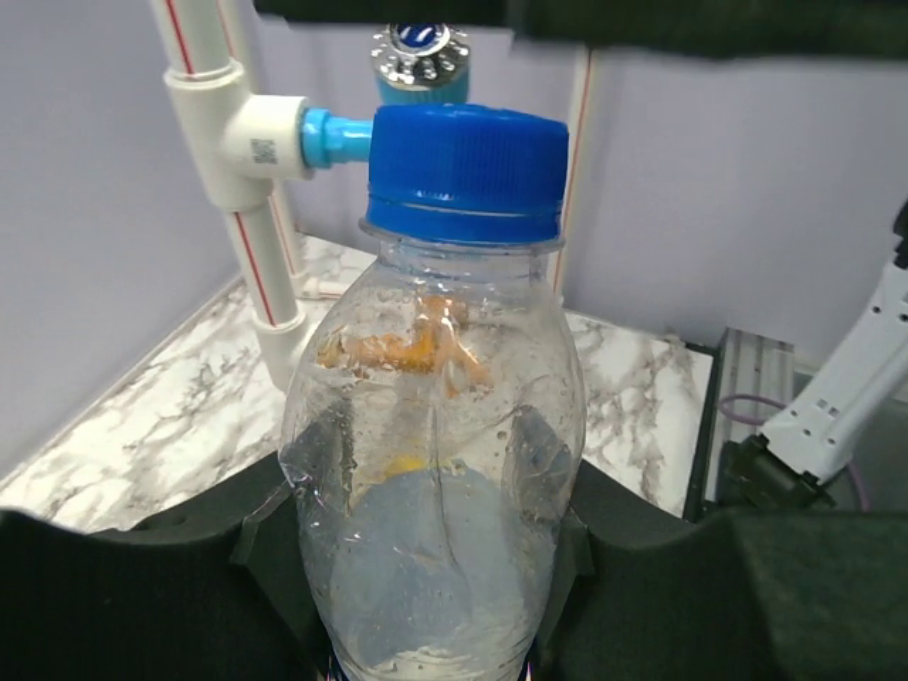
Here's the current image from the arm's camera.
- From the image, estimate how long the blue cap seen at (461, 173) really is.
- 1.1 inches
